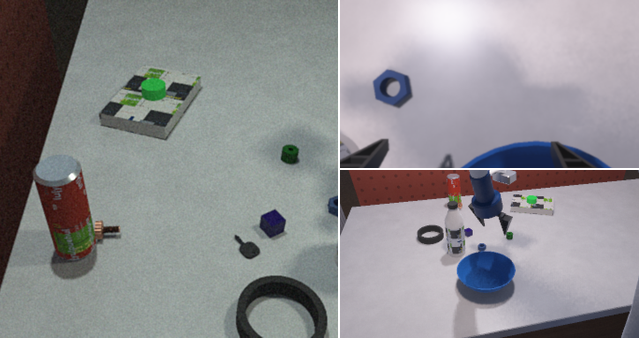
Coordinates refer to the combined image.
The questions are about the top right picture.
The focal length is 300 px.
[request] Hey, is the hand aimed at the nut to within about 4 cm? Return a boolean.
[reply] false
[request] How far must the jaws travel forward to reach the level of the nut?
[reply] about 11 cm
